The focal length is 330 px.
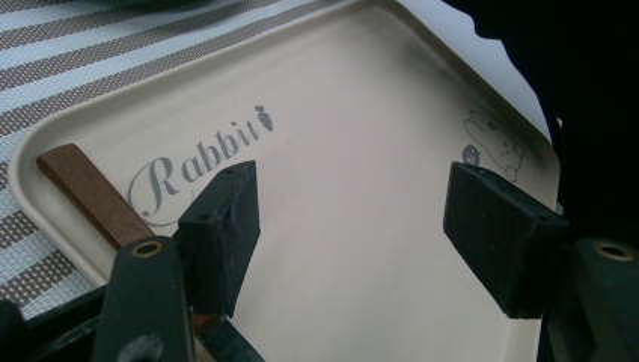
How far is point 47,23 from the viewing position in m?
0.180

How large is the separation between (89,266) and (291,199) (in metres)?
0.099

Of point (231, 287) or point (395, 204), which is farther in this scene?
point (395, 204)

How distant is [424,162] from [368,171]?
6.0 centimetres

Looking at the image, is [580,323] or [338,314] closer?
[580,323]

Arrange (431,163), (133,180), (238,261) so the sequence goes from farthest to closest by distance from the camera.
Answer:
(431,163), (133,180), (238,261)

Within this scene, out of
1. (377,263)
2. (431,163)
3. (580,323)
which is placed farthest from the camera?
(431,163)

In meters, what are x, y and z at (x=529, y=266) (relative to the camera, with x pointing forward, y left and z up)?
(0.074, -0.048, -0.019)

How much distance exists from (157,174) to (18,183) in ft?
0.167

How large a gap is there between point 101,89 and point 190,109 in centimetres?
4.5

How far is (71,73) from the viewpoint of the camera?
0.171 metres

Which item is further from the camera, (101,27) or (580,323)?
(101,27)

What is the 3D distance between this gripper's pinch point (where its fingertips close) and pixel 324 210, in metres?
0.085

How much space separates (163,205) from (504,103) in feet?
1.163

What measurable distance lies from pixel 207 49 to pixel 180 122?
0.071m

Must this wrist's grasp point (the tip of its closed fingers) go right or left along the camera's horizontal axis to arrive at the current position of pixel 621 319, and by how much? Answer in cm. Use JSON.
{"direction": "right", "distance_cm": 3.6}

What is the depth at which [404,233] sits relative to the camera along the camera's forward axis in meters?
0.213

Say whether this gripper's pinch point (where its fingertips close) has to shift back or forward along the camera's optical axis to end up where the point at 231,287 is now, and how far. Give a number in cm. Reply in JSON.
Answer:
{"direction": "back", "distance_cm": 3.3}

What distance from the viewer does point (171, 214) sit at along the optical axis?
15.4 centimetres

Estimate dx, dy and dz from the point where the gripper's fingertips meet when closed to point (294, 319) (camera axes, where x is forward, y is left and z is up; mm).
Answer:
(43, 22, -63)

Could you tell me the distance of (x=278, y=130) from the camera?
20.9 cm

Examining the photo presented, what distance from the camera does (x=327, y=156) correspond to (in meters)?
0.217

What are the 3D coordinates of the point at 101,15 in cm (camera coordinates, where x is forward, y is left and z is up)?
(19.8, 13.3, 10.1)

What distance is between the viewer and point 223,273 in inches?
2.95

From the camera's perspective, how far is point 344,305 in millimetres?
169

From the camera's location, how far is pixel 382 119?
0.263m

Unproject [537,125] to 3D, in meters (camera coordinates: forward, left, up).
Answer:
(0.396, -0.265, 0.067)
